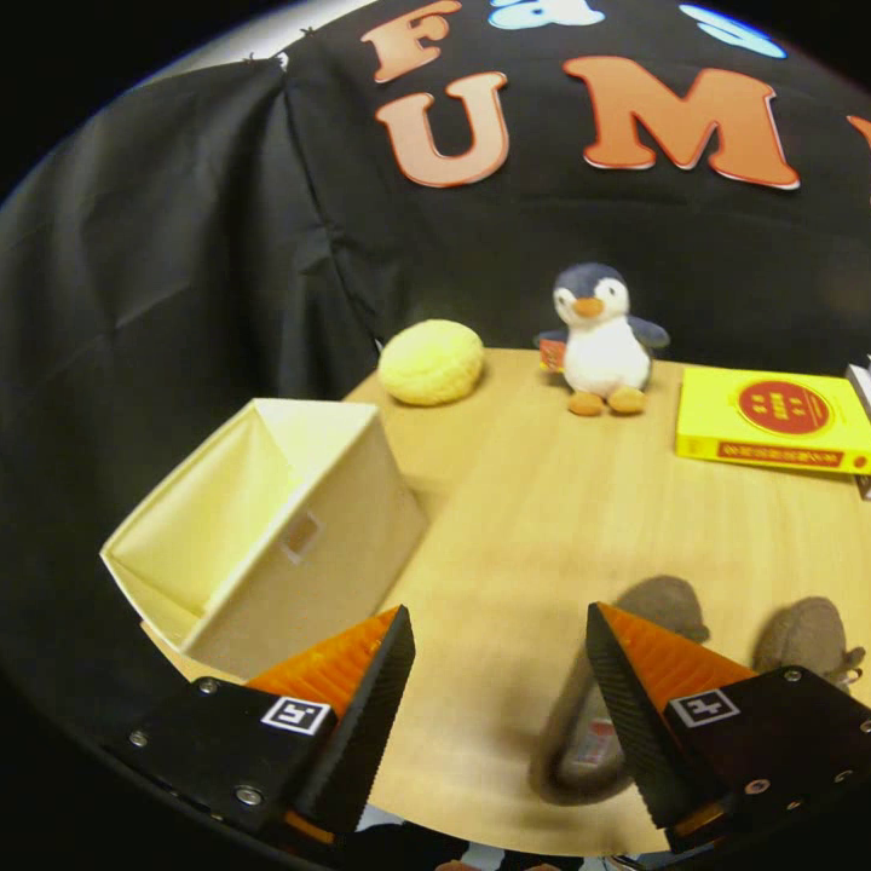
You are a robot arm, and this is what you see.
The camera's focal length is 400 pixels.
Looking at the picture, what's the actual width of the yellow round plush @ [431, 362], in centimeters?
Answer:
Probably around 16.0 centimeters.
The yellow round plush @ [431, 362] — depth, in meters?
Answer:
I'd estimate 0.558 meters.
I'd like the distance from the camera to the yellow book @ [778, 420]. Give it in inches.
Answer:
15.3 inches from the camera.
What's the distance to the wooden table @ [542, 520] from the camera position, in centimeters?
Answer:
About 40.9 centimeters.
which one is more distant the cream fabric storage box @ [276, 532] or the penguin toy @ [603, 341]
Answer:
The penguin toy sits farther back.
